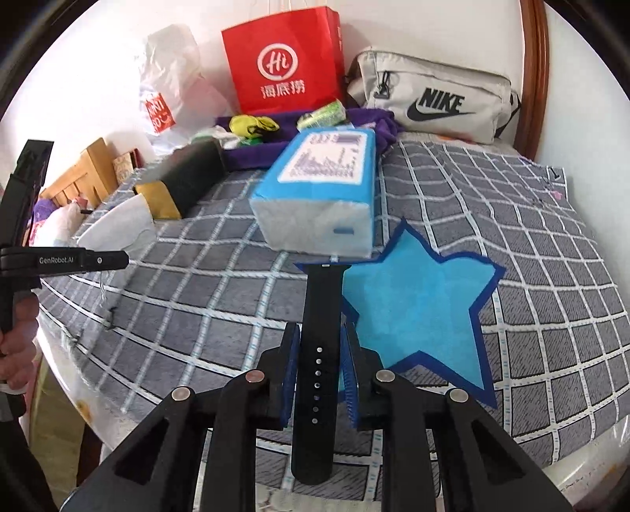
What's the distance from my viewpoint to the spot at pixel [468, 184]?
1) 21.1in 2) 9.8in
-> 2
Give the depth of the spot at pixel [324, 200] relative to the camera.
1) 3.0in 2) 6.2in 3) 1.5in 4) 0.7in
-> 2
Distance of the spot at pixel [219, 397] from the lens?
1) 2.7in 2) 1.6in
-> 1
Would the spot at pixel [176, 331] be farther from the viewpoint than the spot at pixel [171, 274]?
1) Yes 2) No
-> 2
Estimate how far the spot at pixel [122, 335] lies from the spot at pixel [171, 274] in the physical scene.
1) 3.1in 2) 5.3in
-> 1
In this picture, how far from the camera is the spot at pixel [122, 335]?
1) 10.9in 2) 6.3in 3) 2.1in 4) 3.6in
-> 2
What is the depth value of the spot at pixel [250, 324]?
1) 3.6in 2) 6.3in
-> 2
